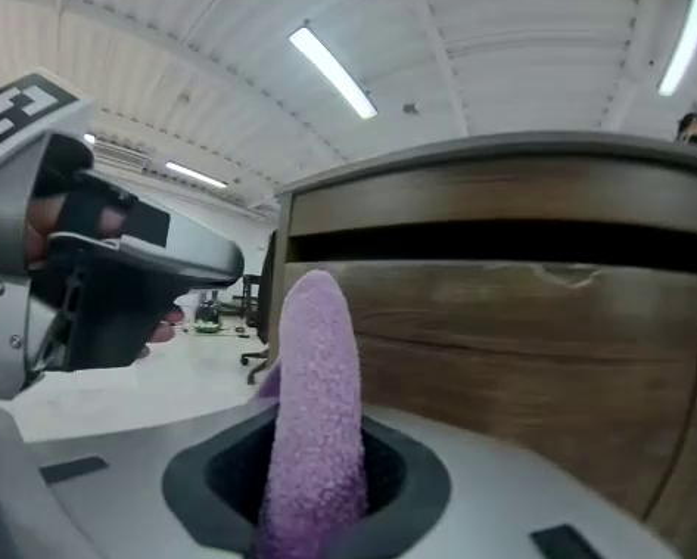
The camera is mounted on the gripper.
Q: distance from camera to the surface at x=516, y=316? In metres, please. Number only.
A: 0.13
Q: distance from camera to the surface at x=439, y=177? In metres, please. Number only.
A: 0.17
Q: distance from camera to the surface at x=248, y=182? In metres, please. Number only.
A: 3.94
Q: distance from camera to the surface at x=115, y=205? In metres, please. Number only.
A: 0.07
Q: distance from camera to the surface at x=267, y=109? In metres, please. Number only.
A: 2.20
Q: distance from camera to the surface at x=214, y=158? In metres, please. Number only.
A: 3.25
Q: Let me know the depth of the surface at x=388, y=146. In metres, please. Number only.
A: 3.08
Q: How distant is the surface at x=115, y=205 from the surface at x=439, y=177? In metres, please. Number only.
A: 0.21
